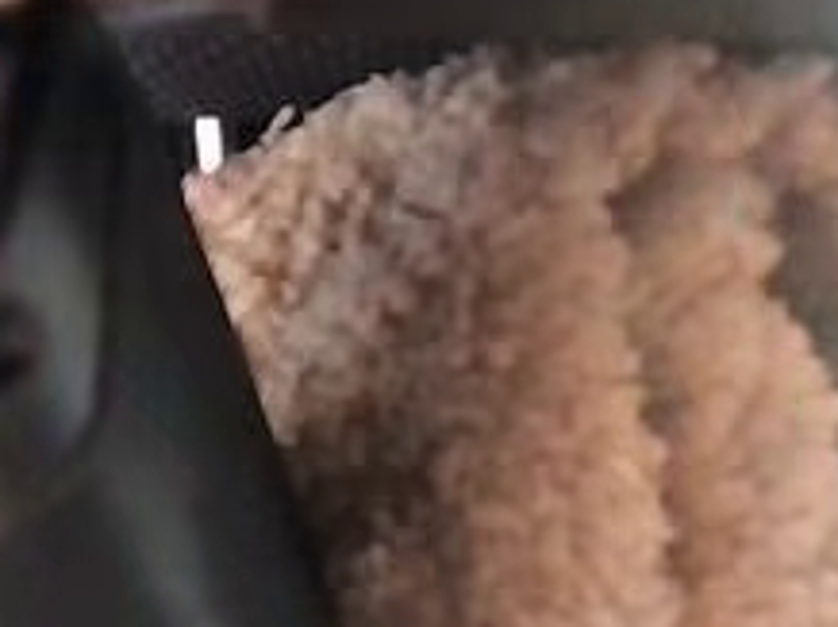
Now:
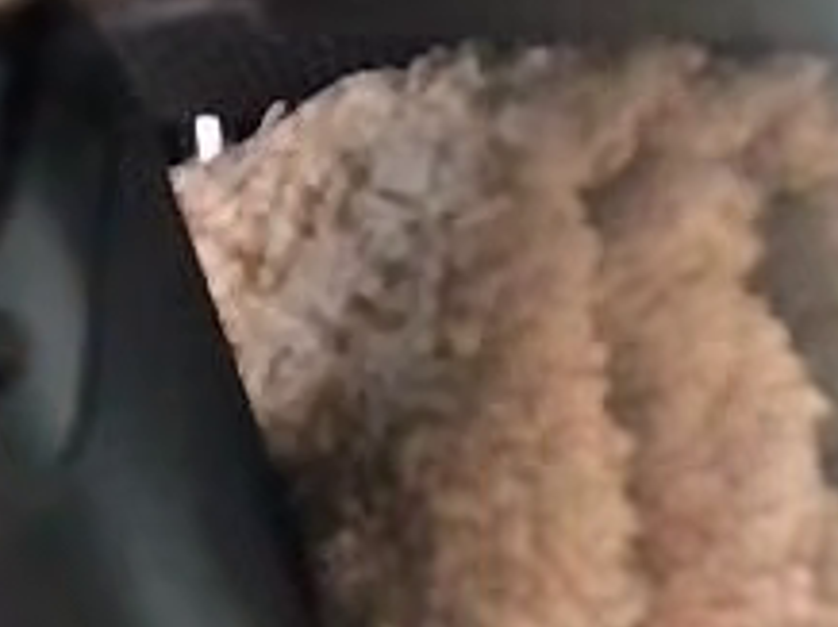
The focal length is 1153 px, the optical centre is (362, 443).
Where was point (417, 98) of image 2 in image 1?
moved
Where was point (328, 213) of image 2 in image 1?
moved
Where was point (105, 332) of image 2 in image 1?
on the gripper
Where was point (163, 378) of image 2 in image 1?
on the gripper
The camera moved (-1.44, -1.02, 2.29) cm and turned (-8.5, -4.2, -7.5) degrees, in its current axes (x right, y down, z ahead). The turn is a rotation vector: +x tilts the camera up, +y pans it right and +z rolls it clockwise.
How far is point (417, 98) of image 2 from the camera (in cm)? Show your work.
Match in image 1: it moved, so can't triangulate
Estimated depth ≈ 7.7 cm
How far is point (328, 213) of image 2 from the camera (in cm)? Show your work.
Match in image 1: it moved, so can't triangulate
Estimated depth ≈ 8.6 cm
